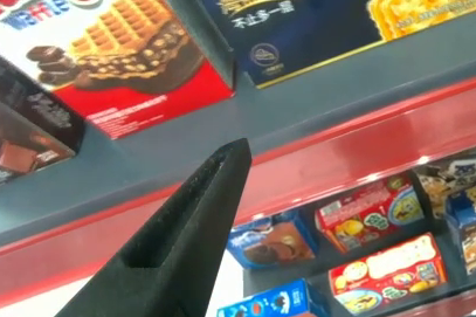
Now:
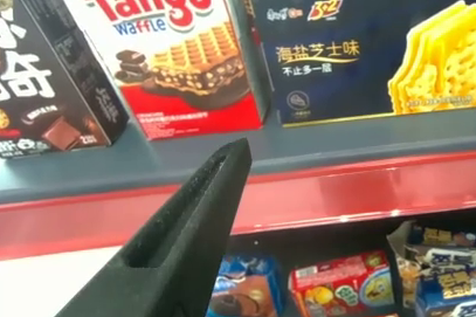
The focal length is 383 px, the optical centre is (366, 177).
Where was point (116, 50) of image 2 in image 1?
[24, 51]
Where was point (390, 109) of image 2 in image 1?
[377, 37]
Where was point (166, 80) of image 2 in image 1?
[101, 70]
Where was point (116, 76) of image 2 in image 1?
[41, 80]
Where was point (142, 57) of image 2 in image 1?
[58, 52]
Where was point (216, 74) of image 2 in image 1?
[157, 48]
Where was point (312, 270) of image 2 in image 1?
[336, 205]
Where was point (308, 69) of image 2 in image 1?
[264, 14]
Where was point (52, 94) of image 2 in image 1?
out of view
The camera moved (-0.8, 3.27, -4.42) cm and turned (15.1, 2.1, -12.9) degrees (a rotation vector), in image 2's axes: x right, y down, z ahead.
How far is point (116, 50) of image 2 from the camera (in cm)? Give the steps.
In image 1: (24, 51)
Lens distortion: small
Without the rotation = (24, 51) rotated by (-15.1, -2.1, 12.9) degrees = (49, 83)
Parallax in x = 49 - 116 = -67 px
Pixels from centre = 49 - 366 = -317 px
Depth = (focal length * move right - pixels from centre * move ahead) / parallax = (383 * (-0.8) - (-317) * (-4.42)) / (-67) = (-306.4 - 1401.14) / (-67) = -1707.54 / (-67) = 25.5 cm
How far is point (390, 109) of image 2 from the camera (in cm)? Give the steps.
In image 1: (377, 37)
Lens distortion: small
Without the rotation = (377, 37) rotated by (-15.1, -2.1, 12.9) degrees = (381, 147)
Parallax in y = 147 - 109 = 38 px
Pixels from centre = 147 - 177 = -30 px
Depth = (focal length * move down - pixels from centre * move ahead) / parallax = (383 * 3.27 - (-30) * (-4.42)) / 38 = (1252.41 - 132.6) / 38 = 1119.81 / 38 = 29.5 cm
